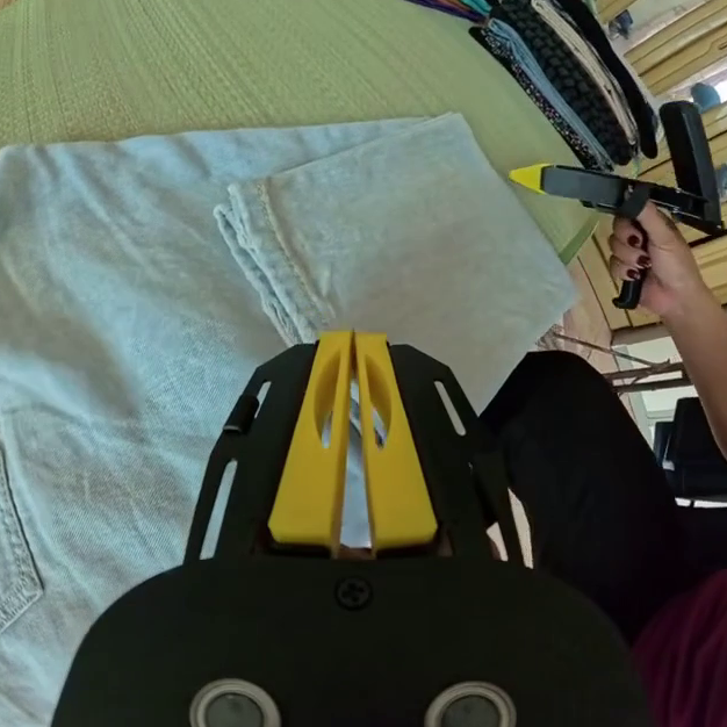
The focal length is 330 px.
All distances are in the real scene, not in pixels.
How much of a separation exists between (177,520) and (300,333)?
15.8 cm

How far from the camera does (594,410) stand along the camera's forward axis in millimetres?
354

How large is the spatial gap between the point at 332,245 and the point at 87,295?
0.644 ft

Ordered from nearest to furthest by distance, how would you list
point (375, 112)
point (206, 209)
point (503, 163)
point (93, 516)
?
point (93, 516)
point (206, 209)
point (375, 112)
point (503, 163)

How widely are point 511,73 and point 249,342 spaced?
931 millimetres

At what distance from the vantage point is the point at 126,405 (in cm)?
18.6

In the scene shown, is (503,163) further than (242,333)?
Yes

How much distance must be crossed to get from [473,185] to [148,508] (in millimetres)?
446

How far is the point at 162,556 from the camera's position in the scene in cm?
17.4

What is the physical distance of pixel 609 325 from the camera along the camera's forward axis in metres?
2.025

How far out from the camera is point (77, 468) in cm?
16.3

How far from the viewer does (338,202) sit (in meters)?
0.269

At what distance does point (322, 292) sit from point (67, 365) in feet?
0.645

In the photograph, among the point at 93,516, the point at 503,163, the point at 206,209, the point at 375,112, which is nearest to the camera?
the point at 93,516

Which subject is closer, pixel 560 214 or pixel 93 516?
pixel 93 516

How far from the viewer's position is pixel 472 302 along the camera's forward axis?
1.020ft

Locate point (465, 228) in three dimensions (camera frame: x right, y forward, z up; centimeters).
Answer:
(11.1, 32.5, 14.5)

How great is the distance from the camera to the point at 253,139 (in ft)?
0.811

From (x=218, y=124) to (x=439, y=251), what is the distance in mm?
261

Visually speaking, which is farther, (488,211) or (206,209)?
(488,211)

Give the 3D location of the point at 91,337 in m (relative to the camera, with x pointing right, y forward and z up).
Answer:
(-0.189, 0.178, 0.016)

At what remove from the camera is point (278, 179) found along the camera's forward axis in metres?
0.247

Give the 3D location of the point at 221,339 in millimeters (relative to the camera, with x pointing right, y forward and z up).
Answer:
(-99, 213, 16)
